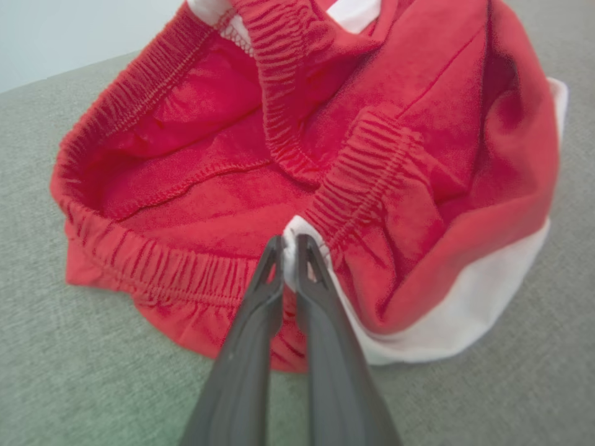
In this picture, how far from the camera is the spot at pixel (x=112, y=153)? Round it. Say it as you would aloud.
fourteen centimetres
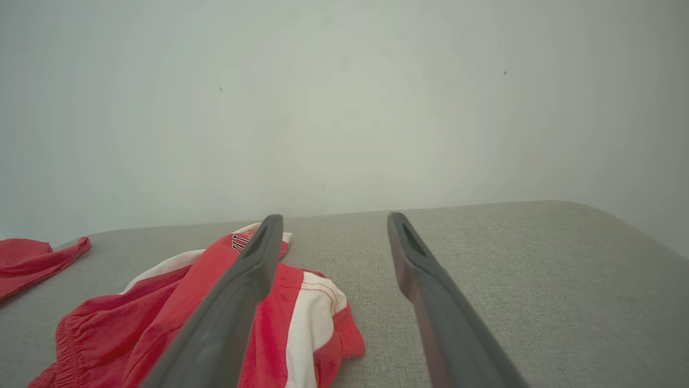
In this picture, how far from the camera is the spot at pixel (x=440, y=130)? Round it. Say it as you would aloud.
fifty-five centimetres
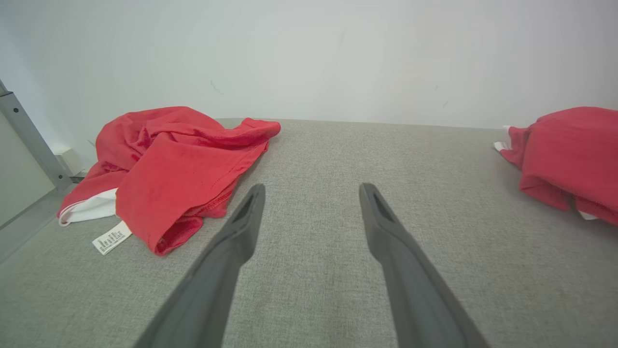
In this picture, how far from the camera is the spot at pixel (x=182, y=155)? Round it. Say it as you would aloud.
twenty-five centimetres
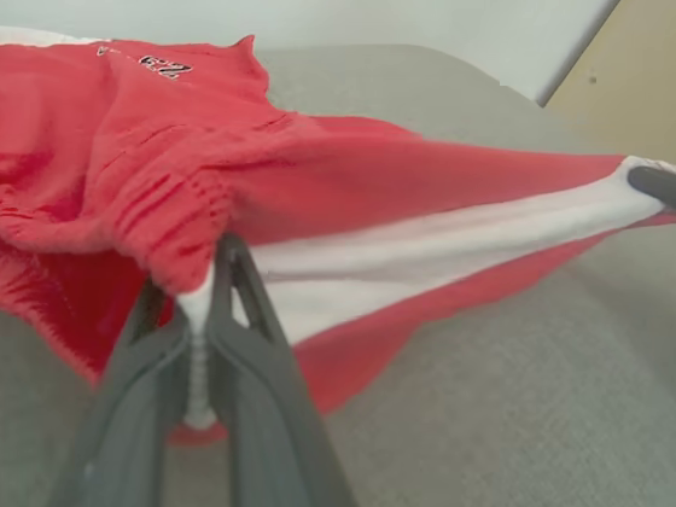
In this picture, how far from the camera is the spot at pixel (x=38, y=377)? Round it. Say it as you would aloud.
eighteen centimetres
